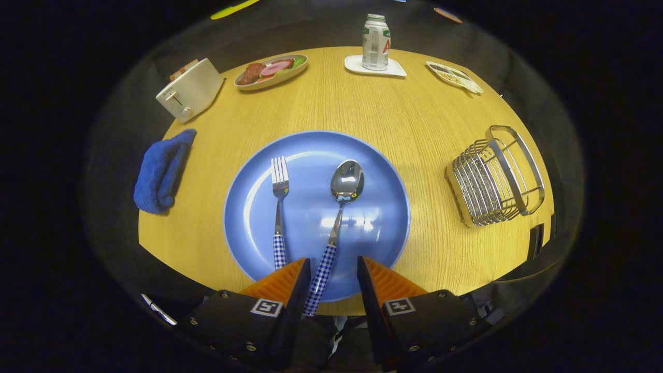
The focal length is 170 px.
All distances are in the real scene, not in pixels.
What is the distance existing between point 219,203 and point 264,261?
12.1 centimetres

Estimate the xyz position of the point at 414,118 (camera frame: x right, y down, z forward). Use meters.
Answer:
(0.129, -0.141, 0.231)

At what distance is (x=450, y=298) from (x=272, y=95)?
16.56 inches

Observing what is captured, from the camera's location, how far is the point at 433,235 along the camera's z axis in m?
0.172

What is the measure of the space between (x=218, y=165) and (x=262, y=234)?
6.40 inches

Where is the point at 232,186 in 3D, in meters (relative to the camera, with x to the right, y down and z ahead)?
(-0.124, -0.009, 0.178)

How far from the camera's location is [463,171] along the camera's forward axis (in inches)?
6.21

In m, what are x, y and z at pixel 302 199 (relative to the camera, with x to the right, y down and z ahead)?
(-0.038, 0.008, 0.192)

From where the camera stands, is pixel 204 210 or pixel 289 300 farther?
pixel 204 210

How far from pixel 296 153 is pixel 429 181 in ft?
0.577

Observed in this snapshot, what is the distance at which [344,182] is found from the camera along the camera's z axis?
0.183 m

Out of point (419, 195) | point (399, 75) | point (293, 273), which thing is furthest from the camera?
point (399, 75)

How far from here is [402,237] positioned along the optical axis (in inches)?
6.00

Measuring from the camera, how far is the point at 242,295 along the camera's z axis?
6.9 centimetres

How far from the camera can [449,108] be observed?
0.237 metres

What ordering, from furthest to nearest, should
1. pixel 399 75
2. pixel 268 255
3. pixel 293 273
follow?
pixel 399 75 → pixel 268 255 → pixel 293 273

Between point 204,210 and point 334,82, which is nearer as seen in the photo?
point 204,210

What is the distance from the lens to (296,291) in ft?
0.296

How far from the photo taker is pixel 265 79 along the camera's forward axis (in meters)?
0.284

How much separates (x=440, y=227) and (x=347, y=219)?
0.115 metres

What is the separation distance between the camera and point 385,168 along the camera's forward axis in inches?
6.93

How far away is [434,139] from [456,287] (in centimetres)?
24.4

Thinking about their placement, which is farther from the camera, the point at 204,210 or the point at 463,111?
the point at 463,111
